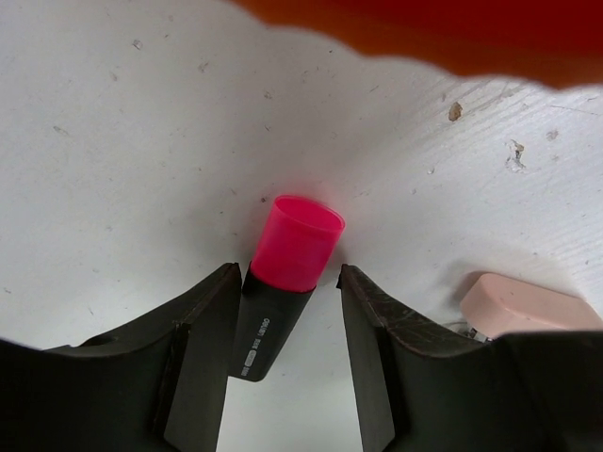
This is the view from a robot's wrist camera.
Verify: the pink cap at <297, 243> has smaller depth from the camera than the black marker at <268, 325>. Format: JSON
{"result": true}
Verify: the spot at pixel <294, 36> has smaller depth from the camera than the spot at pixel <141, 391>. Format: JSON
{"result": false}
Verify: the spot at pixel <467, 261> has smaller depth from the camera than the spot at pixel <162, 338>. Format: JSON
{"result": false}
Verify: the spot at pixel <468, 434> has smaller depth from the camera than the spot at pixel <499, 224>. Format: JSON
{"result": true}
